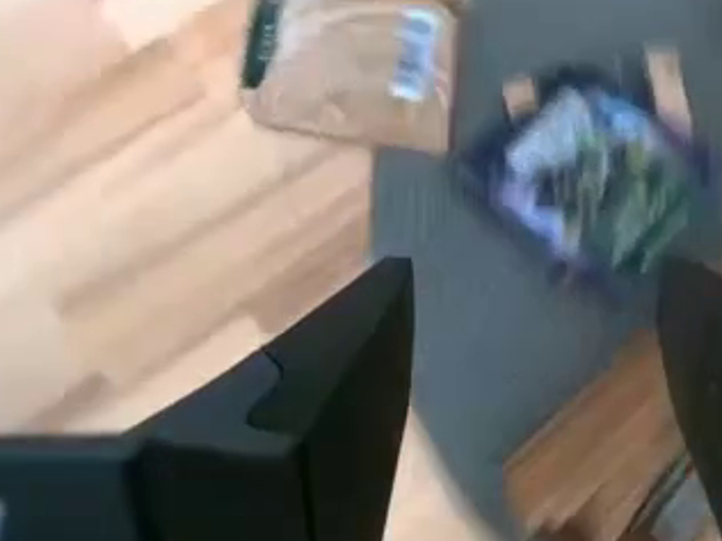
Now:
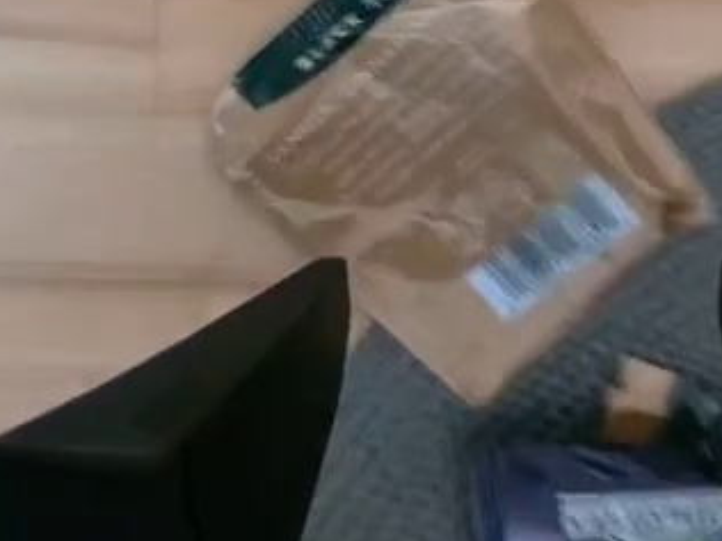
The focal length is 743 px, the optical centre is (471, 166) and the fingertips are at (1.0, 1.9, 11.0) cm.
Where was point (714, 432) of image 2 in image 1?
[561, 77]
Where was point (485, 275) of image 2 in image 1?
[394, 85]
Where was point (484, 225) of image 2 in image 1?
[381, 67]
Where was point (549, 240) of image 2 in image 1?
[410, 51]
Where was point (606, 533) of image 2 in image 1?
[538, 159]
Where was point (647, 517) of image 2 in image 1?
[549, 140]
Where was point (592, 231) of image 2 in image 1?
[425, 35]
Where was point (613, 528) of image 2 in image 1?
[539, 154]
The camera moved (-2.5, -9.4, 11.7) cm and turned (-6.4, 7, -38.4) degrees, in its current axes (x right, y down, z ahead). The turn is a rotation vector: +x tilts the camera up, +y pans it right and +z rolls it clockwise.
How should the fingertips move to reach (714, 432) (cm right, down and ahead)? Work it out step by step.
Match in image 1: (561, 77)
Lens distortion: small
With the camera's turn undone = (561, 77) rotated by (6.4, -7, 38.4) degrees = (540, 46)
Shift in y = 46 - 432 = -386 px
Pixels from centre = 46 - 166 = -120 px
Depth = (focal length * move down - pixels from centre * move ahead) / shift = (743 * (-9.4) - (-120) * 11.7) / (-386) = (-6984.2 - (-1404)) / (-386) = -5580.2 / (-386) = 14.5 cm
Right of the camera = (x - centre x) * depth / focal length = (714 - 471) * 14.5 / 743 = 4.7 cm
Down from the camera = (y - centre y) * depth / focal length = (432 - 166) * 14.5 / 743 = 5.2 cm
Offset = (right, down, depth) - fingertips = (4.7, 5.2, 14.5) - (1.0, 1.9, 11.0) = (3.7, 3.3, 3.5) cm
Between the fingers? no
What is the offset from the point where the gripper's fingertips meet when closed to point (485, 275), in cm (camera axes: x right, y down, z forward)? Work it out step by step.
Match in image 1: (394, 85)
Lens distortion: small
With the camera's turn undone = (394, 85) rotated by (6.4, -7, 38.4) degrees = (402, -58)
Shift in y = -58 - 275 = -333 px
Pixels from centre = -58 - 166 = -224 px
Depth = (focal length * move down - pixels from centre * move ahead) / shift = (743 * (-9.4) - (-224) * 11.7) / (-333) = (-6984.2 - (-2620.8)) / (-333) = -4363.4 / (-333) = 13.1 cm
Right of the camera = (x - centre x) * depth / focal length = (485 - 471) * 13.1 / 743 = 0.2 cm
Down from the camera = (y - centre y) * depth / focal length = (275 - 166) * 13.1 / 743 = 1.9 cm
Offset = (right, down, depth) - fingertips = (0.2, 1.9, 13.1) - (1.0, 1.9, 11.0) = (-0.8, 0.0, 2.1) cm
Between the fingers? no
